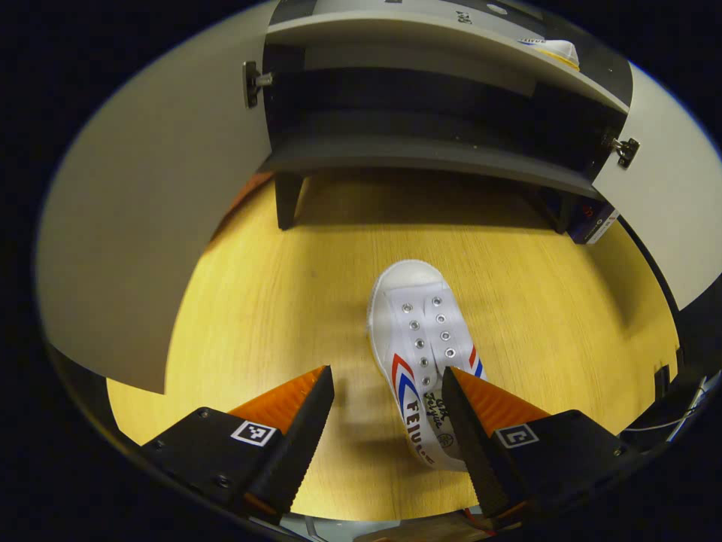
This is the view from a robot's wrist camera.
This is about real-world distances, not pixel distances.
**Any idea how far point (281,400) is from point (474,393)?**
I'd say 4.0in.

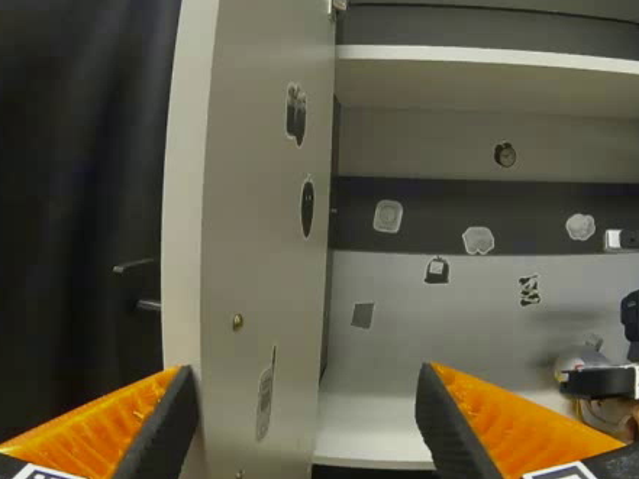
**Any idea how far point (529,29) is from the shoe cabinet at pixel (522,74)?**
I'd say 11.7in.

